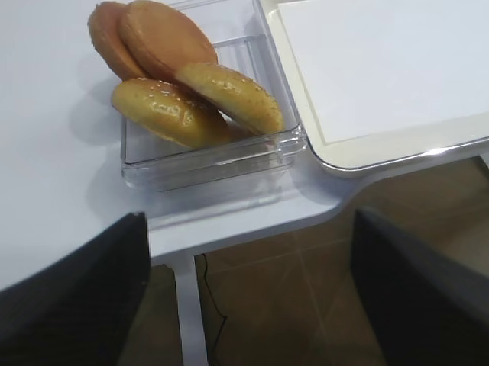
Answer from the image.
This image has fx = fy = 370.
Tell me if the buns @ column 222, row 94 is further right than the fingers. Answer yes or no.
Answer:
no
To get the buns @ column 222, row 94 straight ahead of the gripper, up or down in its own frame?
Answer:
up
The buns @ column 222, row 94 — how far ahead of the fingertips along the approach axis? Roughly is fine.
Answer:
0.15 m
